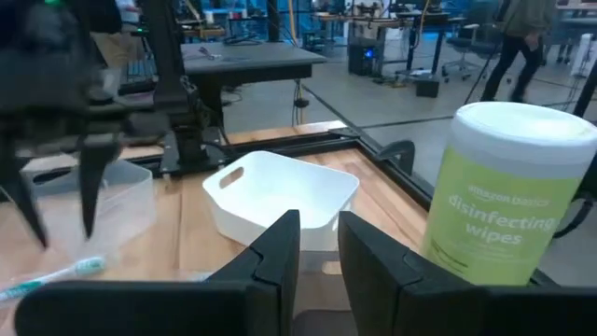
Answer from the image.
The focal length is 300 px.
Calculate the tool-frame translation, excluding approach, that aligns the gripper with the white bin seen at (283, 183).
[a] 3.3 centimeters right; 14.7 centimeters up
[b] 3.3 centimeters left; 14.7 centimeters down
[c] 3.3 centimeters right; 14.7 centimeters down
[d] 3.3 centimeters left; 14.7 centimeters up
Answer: [b]
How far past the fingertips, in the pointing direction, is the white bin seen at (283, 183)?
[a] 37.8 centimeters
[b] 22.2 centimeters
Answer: [a]
